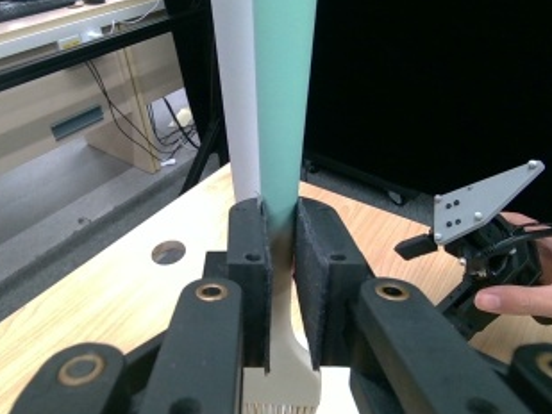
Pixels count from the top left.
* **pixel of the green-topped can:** Can't see any green-topped can.
